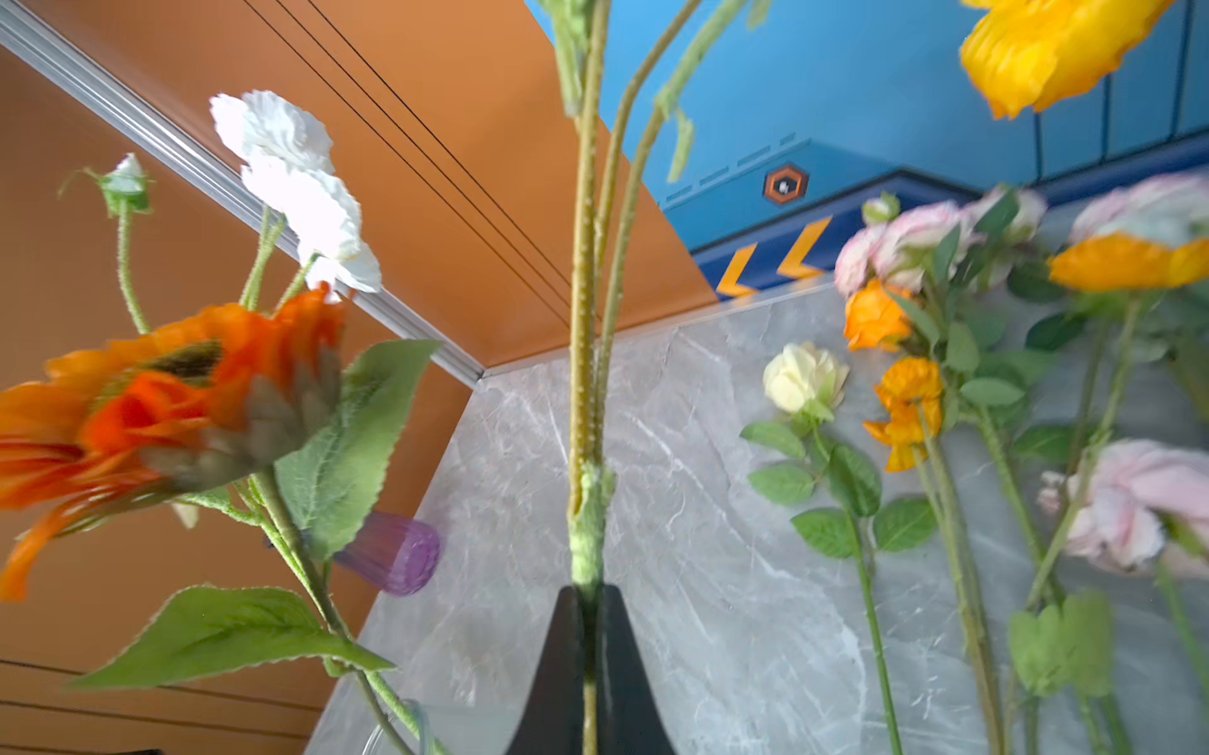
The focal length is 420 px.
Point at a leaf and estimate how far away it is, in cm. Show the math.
Position in the image: (216, 630)
Edge pixels: (224, 590), (230, 671)
Span in the image = √((230 − 224)² + (671 − 590)²) = 81 px
True span ≈ 2.5 cm
Depth = focal length × true span / span in the image = 420 × 2.5 / 81 = 13.0 cm
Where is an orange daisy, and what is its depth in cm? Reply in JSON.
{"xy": [157, 418], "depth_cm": 10.0}
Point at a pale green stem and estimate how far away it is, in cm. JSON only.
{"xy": [123, 206], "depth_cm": 22.6}
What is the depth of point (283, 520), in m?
0.150
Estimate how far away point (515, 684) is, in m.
0.463
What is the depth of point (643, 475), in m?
0.504
